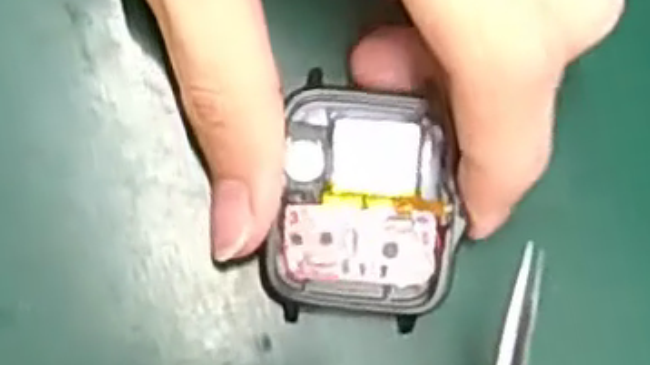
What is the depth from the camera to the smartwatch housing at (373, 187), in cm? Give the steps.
Edges: (362, 88), (362, 317)
Real size across the line of sight ≈ 4.6 cm
Apparent size = 317 − 88 = 229 px
Focal length ≈ 1110 px
Distance = focal length × real size / apparent size = 1110 × 4.6 / 229 = 22.3 cm
